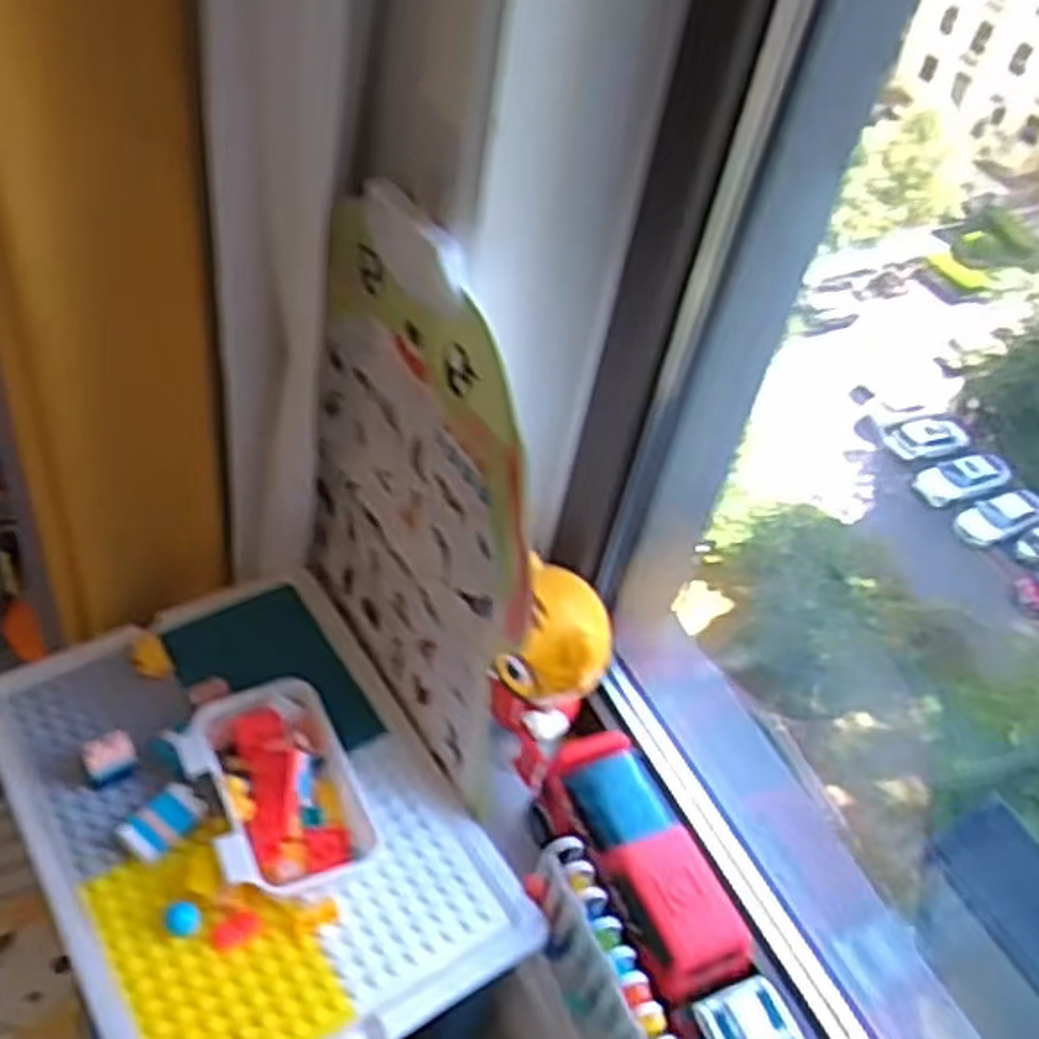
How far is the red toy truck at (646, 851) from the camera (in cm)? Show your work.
Edges: (564, 741), (726, 984)
Physical span ~ 22.0 cm
Apparent span = sqrt((726 - 564)**2 + (984 - 741)**2) = 292 px
Focal length ~ 1050 px
Depth = focal length * physical span / apparent span = 1050 * 22.0 / 292 = 79.1 cm
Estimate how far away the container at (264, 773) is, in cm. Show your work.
Edges: (240, 692), (315, 890)
Physical span ~ 16.5 cm
Apparent span = sqrt((315 - 240)**2 + (890 - 692)**2) = 212 px
Depth = focal length * physical span / apparent span = 1050 * 16.5 / 212 = 81.7 cm
